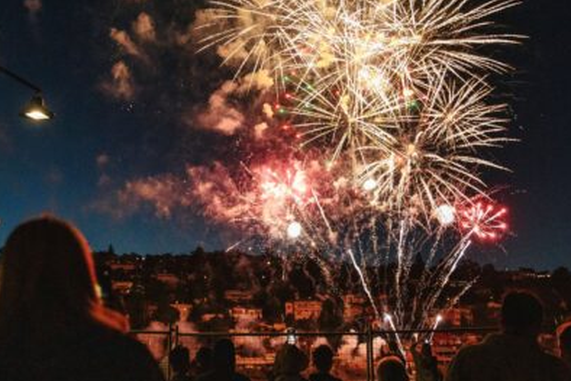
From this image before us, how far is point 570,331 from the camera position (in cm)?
375

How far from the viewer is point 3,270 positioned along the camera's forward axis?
2.07m

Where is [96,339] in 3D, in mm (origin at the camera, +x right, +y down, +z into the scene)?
(-559, 439, 1937)

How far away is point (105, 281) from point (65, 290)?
2.26 ft

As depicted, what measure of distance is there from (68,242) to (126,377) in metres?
0.48

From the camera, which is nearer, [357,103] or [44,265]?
[44,265]

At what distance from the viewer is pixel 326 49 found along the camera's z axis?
48.3ft

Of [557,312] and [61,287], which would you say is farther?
[557,312]

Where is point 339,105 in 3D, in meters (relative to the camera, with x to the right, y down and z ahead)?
(1.32, -2.09, 16.00)

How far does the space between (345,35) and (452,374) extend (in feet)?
38.0

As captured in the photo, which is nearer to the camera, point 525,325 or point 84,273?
point 84,273

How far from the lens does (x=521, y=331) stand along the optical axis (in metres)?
3.80

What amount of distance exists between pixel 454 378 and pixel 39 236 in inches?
104

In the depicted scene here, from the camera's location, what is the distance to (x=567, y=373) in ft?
11.9

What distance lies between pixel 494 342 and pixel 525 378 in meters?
0.26

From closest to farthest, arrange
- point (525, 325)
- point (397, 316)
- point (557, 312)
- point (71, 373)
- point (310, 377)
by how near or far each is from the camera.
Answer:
point (71, 373) → point (525, 325) → point (310, 377) → point (557, 312) → point (397, 316)

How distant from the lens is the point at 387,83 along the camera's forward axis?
15272 mm

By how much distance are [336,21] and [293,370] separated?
9.67m

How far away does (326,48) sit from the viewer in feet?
48.2

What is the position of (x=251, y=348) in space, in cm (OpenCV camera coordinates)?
(-379, 1740, 7286)

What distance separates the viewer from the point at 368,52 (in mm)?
14568

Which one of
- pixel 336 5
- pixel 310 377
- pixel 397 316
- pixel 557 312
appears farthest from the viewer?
pixel 397 316

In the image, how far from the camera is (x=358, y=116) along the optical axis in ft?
52.2
